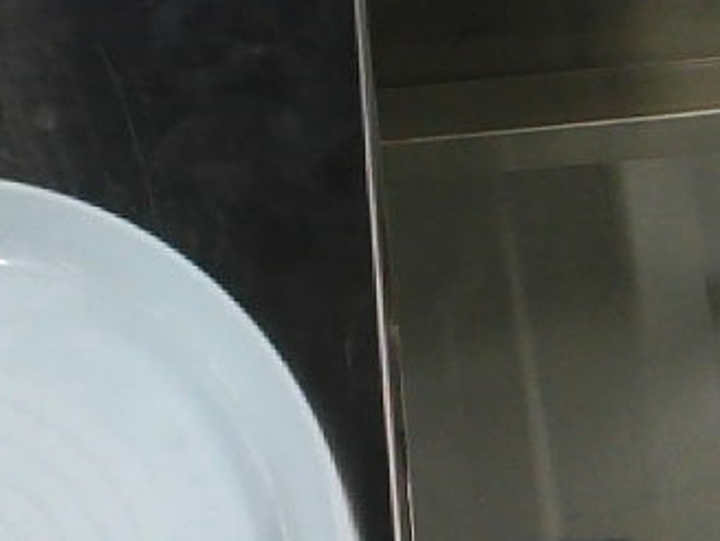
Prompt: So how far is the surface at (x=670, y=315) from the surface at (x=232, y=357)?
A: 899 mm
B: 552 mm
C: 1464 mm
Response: A

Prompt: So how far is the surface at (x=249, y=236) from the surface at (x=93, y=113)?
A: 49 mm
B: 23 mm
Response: A

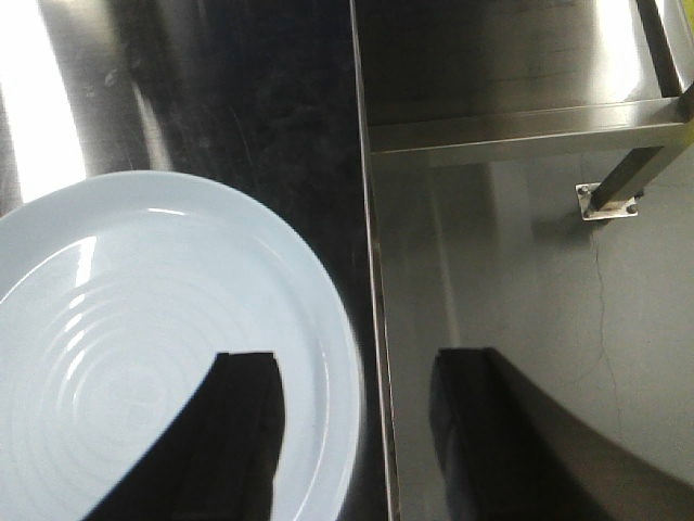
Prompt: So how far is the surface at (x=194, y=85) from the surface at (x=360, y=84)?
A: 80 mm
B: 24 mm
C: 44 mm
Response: A

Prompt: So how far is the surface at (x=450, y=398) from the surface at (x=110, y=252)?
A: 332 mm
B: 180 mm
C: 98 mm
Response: B

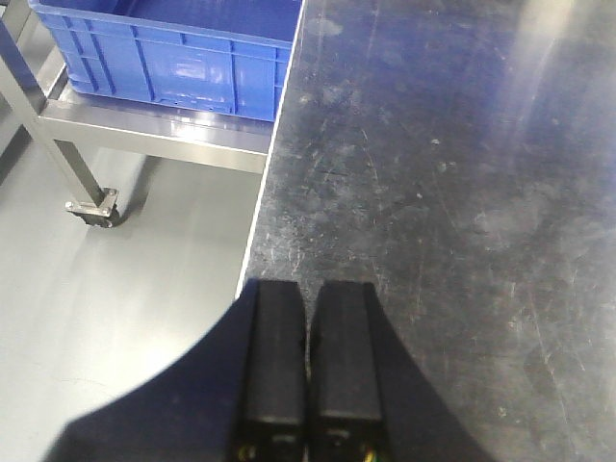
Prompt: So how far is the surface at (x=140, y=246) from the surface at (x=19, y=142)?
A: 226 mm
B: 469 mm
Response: B

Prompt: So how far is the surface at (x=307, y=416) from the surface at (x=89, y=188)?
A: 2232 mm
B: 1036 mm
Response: B

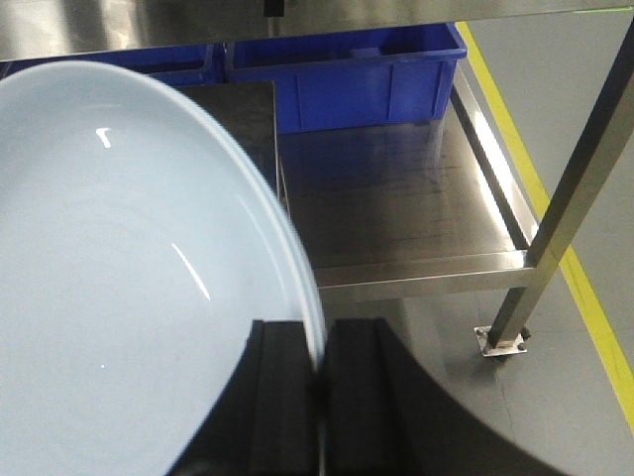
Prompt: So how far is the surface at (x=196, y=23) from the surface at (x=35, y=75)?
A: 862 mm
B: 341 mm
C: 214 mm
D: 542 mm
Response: B

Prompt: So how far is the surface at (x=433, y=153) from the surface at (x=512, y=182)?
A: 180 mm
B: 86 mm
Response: A

